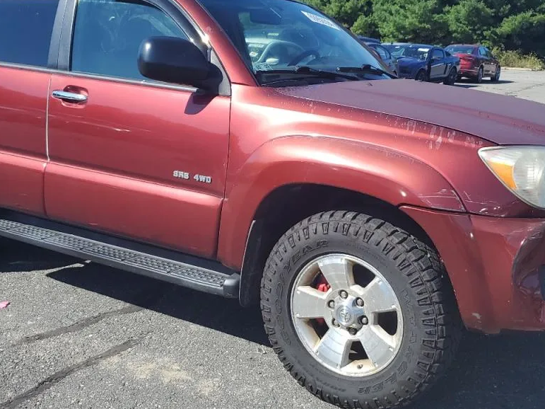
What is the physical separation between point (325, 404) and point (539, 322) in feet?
3.16

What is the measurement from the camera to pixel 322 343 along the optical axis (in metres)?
3.12

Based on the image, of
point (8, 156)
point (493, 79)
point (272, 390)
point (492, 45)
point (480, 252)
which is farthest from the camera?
point (492, 45)

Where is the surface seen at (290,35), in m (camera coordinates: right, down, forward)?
(0.09, -0.90, 3.78)

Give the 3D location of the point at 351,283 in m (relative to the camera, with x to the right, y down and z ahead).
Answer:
(0.33, 0.33, 3.01)

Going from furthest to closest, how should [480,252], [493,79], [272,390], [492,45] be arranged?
[492,45] → [493,79] → [272,390] → [480,252]

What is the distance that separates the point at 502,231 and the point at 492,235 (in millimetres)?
41

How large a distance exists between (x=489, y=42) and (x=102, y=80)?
45513 mm

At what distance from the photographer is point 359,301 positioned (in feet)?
9.87

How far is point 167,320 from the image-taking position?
3940 millimetres

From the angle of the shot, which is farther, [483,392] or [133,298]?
[133,298]

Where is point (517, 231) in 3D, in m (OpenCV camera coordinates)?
(0.90, 0.10, 2.68)

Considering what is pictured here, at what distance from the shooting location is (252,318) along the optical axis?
13.4 ft

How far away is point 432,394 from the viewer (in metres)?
3.25

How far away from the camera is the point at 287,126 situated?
10.1 feet

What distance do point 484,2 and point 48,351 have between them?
4566 centimetres

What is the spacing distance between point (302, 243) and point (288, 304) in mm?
299

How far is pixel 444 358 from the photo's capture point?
2868mm

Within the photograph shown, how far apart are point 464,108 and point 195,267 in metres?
1.43

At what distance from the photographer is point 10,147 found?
3948 mm

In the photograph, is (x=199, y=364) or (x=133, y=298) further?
(x=133, y=298)

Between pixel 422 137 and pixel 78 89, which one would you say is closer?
pixel 422 137

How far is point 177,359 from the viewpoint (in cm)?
348
